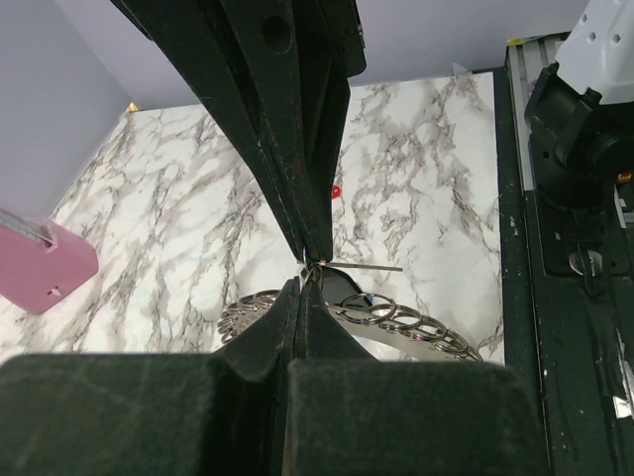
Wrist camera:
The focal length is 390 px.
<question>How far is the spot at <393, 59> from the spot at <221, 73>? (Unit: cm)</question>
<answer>About 60.7 centimeters.</answer>
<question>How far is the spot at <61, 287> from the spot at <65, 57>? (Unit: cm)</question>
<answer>About 44.2 centimeters.</answer>
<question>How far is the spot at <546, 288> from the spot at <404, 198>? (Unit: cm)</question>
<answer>About 18.4 centimeters.</answer>
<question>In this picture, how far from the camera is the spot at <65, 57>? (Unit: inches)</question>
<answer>Roughly 27.4 inches from the viewpoint.</answer>
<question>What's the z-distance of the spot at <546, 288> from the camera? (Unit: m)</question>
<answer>0.373 meters or so.</answer>
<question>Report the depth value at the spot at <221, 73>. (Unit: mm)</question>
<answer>Looks like 115 millimeters.</answer>
